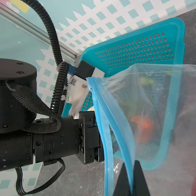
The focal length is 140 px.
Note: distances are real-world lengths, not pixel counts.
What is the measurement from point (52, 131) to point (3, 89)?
2.95 inches

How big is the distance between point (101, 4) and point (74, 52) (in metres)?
0.398

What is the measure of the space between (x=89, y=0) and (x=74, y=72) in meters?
0.370

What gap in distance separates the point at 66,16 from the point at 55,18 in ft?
0.209

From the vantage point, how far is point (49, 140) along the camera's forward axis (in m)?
0.206

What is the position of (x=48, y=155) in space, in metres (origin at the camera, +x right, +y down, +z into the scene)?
(-0.061, 0.070, 0.205)

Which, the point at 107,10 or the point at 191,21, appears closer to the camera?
the point at 191,21

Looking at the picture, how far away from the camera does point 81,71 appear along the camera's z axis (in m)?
0.238

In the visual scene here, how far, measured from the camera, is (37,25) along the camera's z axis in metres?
0.725

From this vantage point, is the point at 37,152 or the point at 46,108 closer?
the point at 46,108

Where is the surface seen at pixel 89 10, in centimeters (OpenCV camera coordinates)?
(-2.6, -30.8, 52.2)

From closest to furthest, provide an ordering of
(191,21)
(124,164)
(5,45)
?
(124,164), (191,21), (5,45)

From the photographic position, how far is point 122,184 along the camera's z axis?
0.072 metres

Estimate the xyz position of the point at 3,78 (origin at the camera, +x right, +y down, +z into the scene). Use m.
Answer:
(-0.084, -0.018, 0.152)

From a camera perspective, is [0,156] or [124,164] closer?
[124,164]

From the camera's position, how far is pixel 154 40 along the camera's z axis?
287mm

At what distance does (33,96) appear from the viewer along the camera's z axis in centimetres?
16.5

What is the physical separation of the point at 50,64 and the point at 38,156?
665 millimetres

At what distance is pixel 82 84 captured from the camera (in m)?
0.238

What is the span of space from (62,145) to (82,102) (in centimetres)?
6.4

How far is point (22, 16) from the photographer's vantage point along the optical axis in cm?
69.6

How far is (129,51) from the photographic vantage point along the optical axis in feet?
1.174

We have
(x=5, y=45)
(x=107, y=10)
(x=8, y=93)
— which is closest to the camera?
(x=8, y=93)
